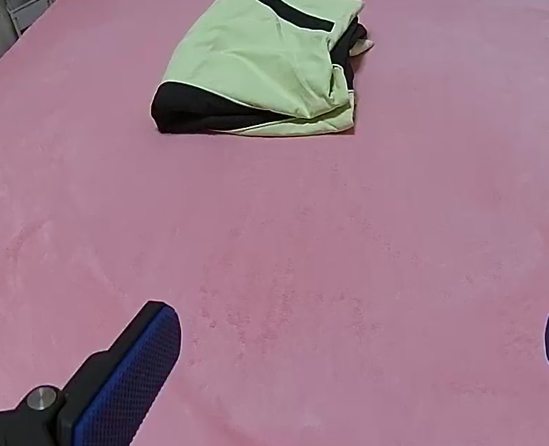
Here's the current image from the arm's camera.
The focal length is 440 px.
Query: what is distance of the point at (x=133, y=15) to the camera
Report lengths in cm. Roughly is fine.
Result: 97 cm
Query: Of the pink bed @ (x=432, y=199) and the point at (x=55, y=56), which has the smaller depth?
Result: the pink bed @ (x=432, y=199)
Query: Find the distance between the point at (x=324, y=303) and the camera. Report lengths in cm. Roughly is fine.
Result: 43 cm
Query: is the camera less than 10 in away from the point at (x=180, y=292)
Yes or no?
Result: no
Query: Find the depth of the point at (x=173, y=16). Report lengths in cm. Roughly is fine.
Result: 92 cm
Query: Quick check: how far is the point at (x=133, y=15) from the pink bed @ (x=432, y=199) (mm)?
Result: 876 mm
